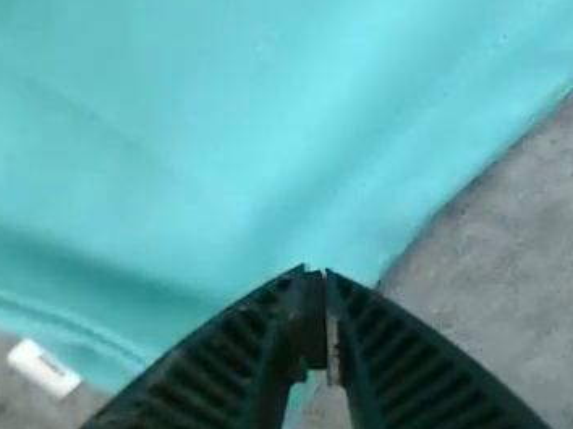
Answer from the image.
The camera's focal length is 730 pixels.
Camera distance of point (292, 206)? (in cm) It's 15.0 cm away.
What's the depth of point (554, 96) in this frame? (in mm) It's roughly 142 mm from the lens.
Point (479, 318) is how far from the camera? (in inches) It's about 6.6 in away.
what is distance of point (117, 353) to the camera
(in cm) About 16.2 cm from the camera.
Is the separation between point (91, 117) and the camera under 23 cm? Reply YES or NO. YES
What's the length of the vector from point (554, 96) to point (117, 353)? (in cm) About 10.6 cm, straight-line.
